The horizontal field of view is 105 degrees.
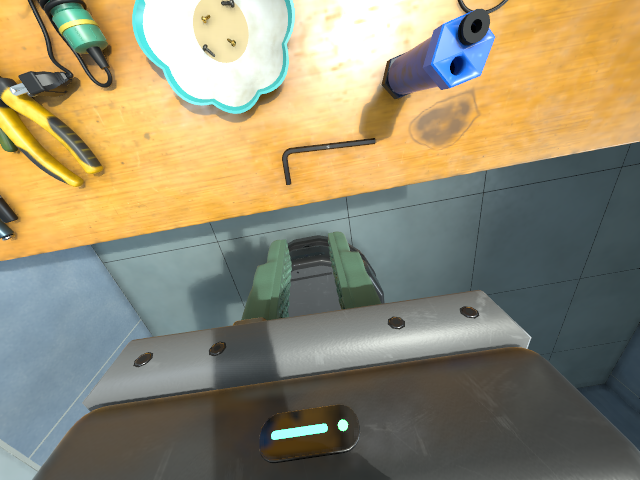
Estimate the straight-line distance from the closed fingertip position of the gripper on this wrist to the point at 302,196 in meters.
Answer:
0.119

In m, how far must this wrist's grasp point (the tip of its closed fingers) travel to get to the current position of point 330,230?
0.955

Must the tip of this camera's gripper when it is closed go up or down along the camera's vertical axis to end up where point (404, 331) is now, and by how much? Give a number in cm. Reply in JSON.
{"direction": "down", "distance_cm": 1.9}

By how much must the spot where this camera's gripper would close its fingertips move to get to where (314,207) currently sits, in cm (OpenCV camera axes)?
(-1.7, -14.7, 89.9)

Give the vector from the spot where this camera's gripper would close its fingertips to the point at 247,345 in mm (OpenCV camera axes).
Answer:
(-13, 23, -95)

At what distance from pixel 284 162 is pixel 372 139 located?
9.1cm

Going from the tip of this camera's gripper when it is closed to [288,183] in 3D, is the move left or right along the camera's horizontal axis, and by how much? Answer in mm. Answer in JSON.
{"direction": "left", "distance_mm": 26}

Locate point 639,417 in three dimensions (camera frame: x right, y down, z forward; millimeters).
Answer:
(2077, 1154, 1597)

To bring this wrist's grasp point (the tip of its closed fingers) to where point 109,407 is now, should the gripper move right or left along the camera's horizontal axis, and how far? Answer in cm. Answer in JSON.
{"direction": "left", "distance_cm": 4.2}

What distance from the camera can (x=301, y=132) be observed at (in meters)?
0.241

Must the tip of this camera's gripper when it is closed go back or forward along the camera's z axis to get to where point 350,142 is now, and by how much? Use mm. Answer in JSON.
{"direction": "forward", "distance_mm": 80}

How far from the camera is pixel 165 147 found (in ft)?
0.786

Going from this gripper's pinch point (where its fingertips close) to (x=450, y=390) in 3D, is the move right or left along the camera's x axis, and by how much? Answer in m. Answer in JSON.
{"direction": "right", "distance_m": 0.034}

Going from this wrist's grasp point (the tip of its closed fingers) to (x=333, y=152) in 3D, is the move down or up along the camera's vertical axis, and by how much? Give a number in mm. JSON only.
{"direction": "up", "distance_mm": 95}

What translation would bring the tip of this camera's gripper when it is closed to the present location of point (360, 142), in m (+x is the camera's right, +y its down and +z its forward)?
(0.047, -0.103, 0.080)

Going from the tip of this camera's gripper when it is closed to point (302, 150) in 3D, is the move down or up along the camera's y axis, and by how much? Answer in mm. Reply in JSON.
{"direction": "up", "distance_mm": 95}

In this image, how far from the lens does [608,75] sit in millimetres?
235

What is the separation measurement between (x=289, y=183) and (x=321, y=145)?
0.164 ft

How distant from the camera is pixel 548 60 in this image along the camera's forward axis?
0.226m
